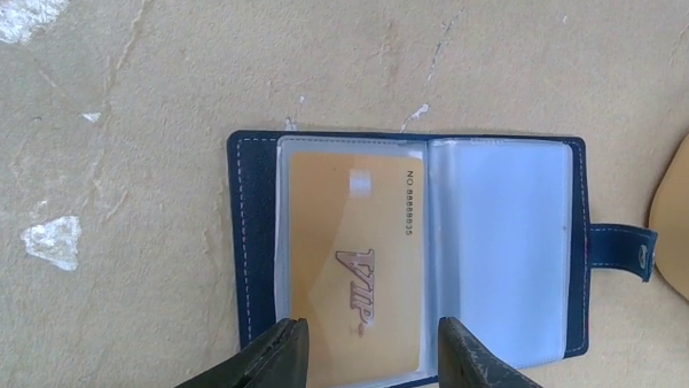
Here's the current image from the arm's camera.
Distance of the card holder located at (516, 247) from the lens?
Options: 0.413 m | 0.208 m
0.208 m

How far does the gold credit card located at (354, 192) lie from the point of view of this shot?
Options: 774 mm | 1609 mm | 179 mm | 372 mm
179 mm

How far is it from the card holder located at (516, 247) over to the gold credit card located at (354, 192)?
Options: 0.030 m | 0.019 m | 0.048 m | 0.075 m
0.075 m

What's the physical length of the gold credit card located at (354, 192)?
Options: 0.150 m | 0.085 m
0.085 m

